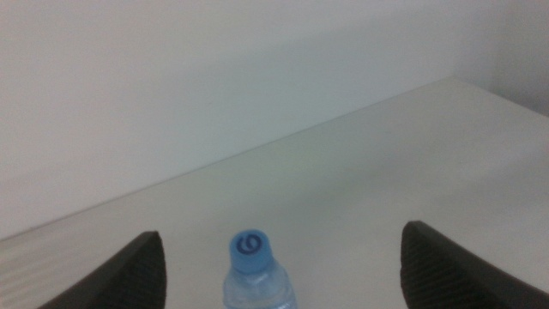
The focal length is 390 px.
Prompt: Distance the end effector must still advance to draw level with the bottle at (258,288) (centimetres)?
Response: 13 cm

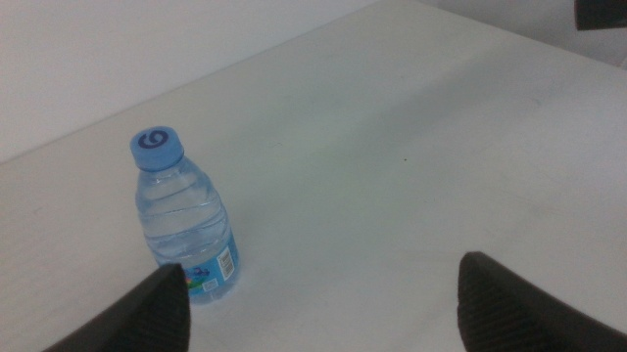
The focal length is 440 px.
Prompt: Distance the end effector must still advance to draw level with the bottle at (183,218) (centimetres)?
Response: 18 cm

